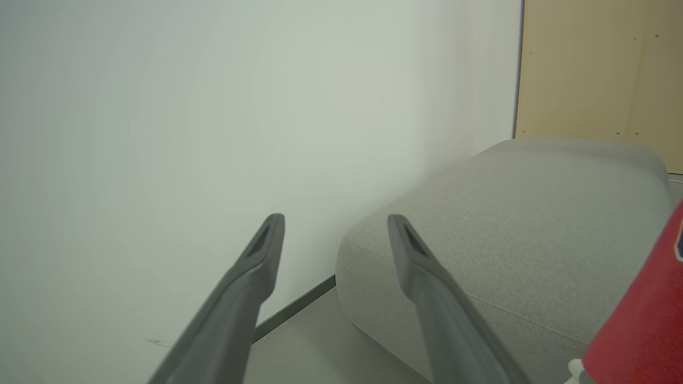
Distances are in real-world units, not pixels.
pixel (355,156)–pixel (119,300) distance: 30 in.
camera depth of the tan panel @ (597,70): 45 in.
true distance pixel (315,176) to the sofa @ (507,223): 21 in.
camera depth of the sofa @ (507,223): 20 in.
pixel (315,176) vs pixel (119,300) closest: Pixel (119,300).
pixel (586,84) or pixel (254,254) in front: Pixel (254,254).
